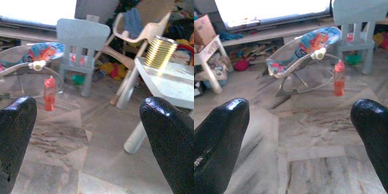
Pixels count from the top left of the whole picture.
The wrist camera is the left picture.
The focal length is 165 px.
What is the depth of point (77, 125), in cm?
116.7
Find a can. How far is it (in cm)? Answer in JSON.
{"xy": [159, 52], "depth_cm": 102.0}
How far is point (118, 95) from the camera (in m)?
1.400
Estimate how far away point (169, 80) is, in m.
0.929
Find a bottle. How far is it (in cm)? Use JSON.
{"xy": [49, 94], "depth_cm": 116.7}
